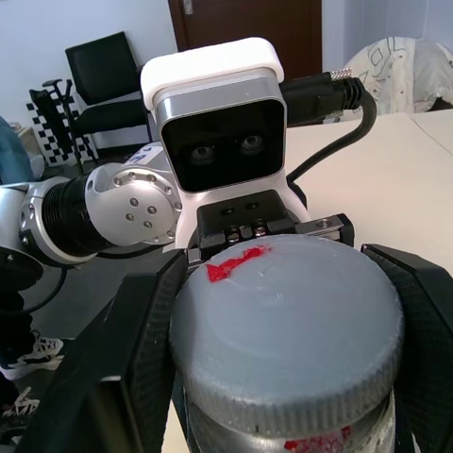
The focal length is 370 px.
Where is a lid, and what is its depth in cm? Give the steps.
Pixel: (282, 325)
Edges: (171, 343), (402, 343)
Apparent size = 402 − 171 = 231 px
Actual size ≈ 4.4 cm
Depth = focal length × actual size ÷ apparent size = 370 × 4.4 ÷ 231 = 7.0 cm
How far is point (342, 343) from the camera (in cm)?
6.7
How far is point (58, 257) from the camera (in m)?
0.266
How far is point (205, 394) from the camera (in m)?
0.065
